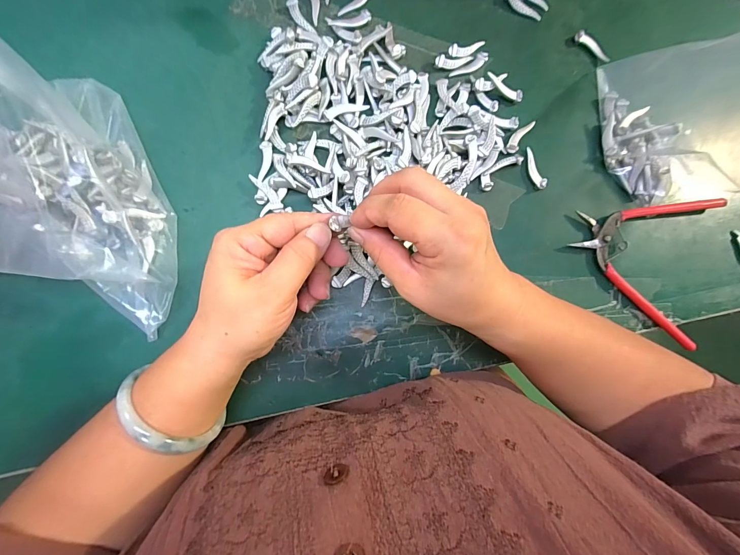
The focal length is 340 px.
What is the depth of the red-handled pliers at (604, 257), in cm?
30.1
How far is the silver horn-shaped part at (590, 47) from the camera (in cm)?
32.4
